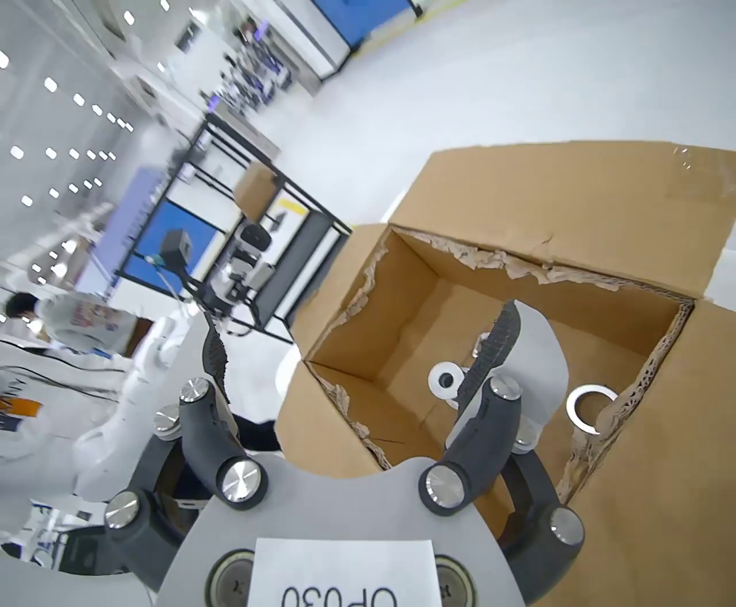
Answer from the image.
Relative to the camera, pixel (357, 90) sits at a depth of 3.04 metres.
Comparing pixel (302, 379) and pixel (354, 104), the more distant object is pixel (354, 104).
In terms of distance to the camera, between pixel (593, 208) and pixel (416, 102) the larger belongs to pixel (416, 102).
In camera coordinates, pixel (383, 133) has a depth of 2.23 metres.
